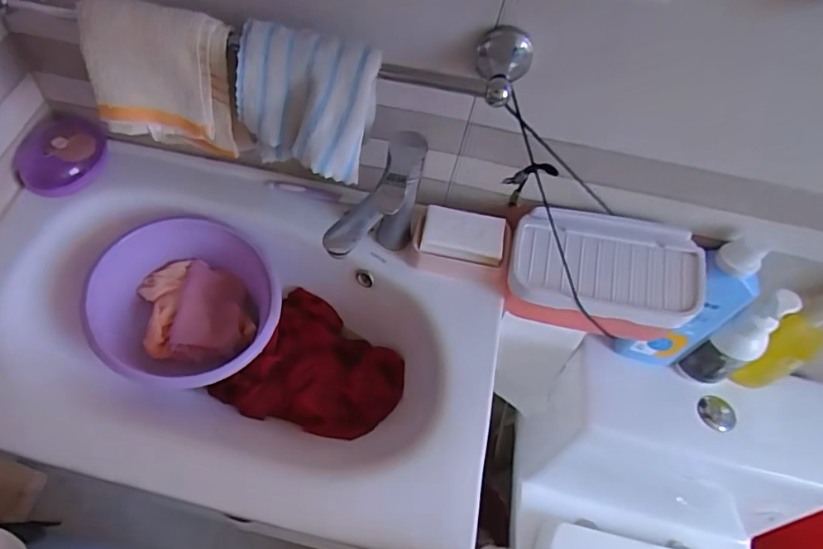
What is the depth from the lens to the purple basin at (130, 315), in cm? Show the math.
Opposite edges: (82, 302), (280, 302)
True size across the view ≈ 28.2 cm
Size in the image = 280 - 82 = 198 px
Focal length ≈ 520 px
Depth = focal length × true size / size in the image = 520 × 28.2 / 198 = 74.1 cm
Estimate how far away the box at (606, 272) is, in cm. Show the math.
Opposite edges: (509, 259), (705, 292)
True size across the view ≈ 26.4 cm
Size in the image = √((705 - 509)² + (292 - 259)²) = 199 px
Depth = focal length × true size / size in the image = 520 × 26.4 / 199 = 69.0 cm
